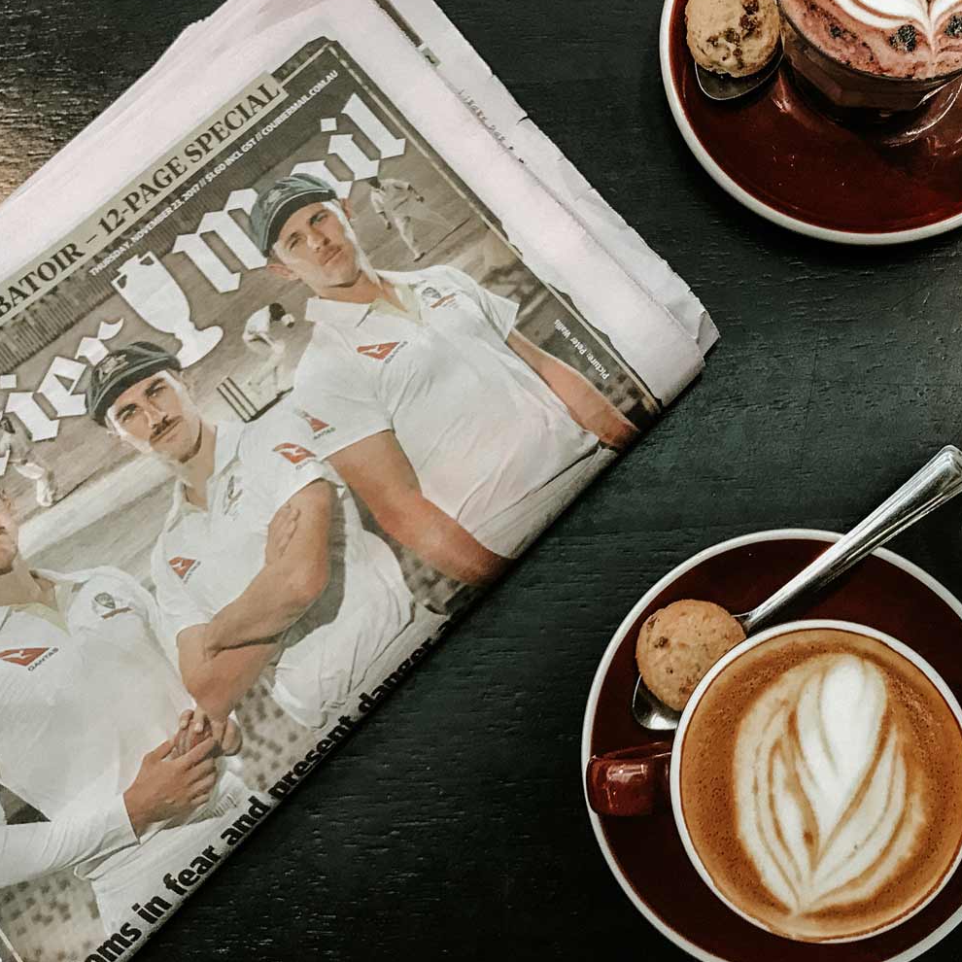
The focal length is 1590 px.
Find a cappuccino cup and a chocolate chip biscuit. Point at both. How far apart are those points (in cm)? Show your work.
Cappuccino cup: pixel (824, 782), depth ≈ 47.8 cm
Chocolate chip biscuit: pixel (684, 647), depth ≈ 49.2 cm
Difference across the image ≈ 5.6 cm
Depth difference = 49.2 - 47.8 = 1.4 cm
Straight-line distance = sqrt(difference across the image^2 + depth difference^2) = sqrt(5.6^2 + 1.4^2) = 5.8 cm
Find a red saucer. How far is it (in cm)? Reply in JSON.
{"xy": [860, 153], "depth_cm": 51.4}
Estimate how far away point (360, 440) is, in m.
0.51
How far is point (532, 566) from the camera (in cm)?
51.9
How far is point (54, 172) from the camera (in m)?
0.52
